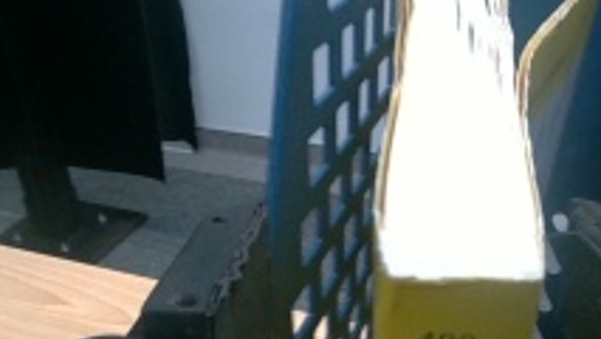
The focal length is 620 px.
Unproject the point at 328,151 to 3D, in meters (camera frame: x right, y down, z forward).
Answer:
(0.007, -0.004, 0.150)

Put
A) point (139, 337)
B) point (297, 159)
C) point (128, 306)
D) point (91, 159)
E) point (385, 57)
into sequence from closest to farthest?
point (139, 337)
point (297, 159)
point (385, 57)
point (128, 306)
point (91, 159)

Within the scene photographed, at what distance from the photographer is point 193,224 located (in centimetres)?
168.1

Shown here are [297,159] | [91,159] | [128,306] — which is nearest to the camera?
[297,159]

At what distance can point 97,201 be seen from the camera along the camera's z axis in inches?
71.09

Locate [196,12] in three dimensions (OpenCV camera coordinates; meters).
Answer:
(-0.296, -0.452, 1.857)

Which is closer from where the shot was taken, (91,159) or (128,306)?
(128,306)

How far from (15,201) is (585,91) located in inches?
71.33

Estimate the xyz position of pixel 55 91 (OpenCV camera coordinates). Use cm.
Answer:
(-55.0, -17.3, 146.9)

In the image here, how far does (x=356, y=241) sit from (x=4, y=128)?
4.933 ft

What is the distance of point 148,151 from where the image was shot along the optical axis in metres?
1.453

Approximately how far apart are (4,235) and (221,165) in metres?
0.647

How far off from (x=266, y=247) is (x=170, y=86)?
6.189ft

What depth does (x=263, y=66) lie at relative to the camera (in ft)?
6.034

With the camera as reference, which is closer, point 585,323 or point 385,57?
point 585,323

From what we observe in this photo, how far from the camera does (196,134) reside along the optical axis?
6.764 ft

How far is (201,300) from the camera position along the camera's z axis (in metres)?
0.072

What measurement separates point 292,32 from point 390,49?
0.080 metres

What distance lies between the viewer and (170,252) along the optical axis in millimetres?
1571

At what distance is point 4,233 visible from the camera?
161.8cm

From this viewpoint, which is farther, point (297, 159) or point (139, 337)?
point (297, 159)

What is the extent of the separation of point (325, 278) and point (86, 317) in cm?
27.1

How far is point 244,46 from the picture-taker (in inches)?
72.37
